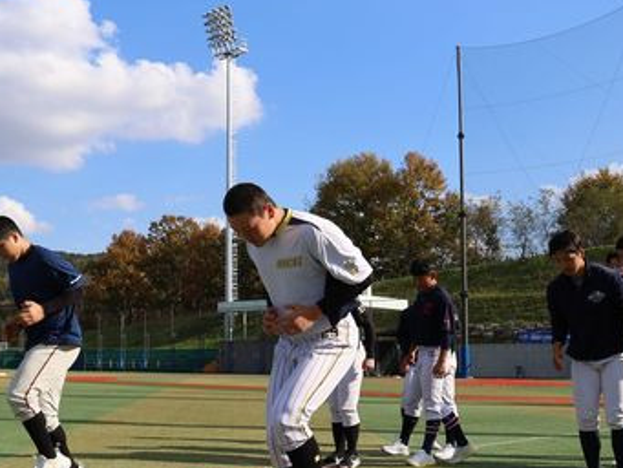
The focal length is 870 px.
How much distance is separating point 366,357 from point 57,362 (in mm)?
3138

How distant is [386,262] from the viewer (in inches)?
3004

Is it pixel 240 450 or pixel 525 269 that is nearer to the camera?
pixel 240 450

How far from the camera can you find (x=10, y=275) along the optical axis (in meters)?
6.50

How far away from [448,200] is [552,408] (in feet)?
201

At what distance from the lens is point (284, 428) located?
4.56 m

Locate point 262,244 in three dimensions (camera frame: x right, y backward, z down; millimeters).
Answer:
(-273, -4790, 56)

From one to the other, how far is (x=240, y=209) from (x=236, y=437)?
7019 millimetres

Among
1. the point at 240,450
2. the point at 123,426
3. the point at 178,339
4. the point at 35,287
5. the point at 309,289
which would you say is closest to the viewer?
the point at 309,289

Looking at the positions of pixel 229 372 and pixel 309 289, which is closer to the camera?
pixel 309 289

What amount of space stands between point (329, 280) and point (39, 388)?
284 cm

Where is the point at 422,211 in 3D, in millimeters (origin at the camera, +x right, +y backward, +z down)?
(9549, -76550, -1961)

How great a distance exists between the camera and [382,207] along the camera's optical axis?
7609 cm

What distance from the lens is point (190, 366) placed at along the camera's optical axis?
55486 millimetres

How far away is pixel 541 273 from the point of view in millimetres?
66107

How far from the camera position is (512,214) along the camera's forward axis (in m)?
78.9

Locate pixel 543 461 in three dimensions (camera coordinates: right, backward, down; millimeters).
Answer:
(2325, -9028, 2295)

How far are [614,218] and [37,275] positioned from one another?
7283cm

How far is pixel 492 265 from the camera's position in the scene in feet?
235

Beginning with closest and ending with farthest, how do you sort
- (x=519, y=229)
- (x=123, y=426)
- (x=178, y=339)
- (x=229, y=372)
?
1. (x=123, y=426)
2. (x=229, y=372)
3. (x=178, y=339)
4. (x=519, y=229)

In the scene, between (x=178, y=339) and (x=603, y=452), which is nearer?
(x=603, y=452)

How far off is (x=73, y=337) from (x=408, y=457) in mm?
3705

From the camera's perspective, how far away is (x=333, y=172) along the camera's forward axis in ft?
259
